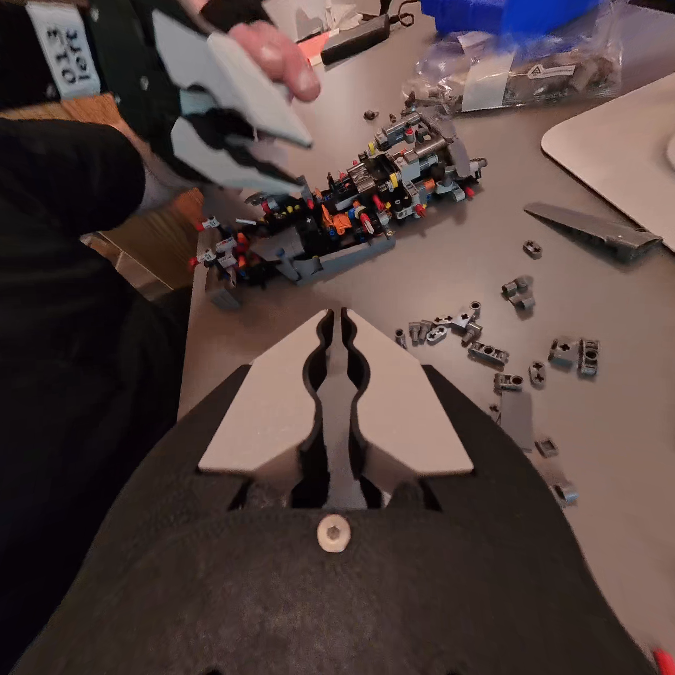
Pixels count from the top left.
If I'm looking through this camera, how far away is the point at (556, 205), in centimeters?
23
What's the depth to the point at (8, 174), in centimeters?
26
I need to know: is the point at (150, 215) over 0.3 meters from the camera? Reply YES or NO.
YES
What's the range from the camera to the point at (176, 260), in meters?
0.68
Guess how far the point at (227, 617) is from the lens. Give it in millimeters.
40
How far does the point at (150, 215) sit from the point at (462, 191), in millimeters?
609
